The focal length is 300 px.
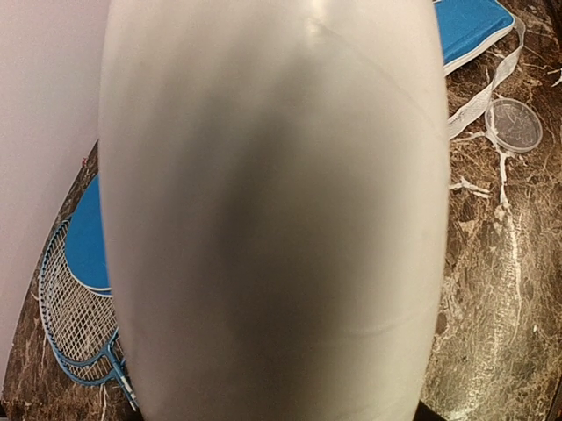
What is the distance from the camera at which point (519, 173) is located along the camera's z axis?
0.213 metres

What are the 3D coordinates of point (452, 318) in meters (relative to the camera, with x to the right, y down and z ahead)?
(0.139, 0.083, 0.196)

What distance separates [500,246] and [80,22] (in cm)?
69.4

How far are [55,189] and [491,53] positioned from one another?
721 millimetres

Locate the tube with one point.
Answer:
(272,219)

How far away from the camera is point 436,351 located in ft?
0.627

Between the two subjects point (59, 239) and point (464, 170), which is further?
point (59, 239)

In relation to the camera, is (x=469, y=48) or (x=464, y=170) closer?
(x=464, y=170)

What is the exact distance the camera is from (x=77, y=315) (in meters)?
0.334

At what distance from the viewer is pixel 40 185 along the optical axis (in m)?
0.434

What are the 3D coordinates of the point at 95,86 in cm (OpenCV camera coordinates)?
(-34.3, -24.1, 47.6)

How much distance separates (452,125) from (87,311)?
18.75 inches

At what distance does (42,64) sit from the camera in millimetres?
371

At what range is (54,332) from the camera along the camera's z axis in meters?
0.330

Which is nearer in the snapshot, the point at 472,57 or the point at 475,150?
the point at 475,150

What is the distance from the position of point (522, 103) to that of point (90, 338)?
1.881 ft

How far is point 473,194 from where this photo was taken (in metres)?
0.225

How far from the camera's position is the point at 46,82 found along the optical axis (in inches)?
15.38
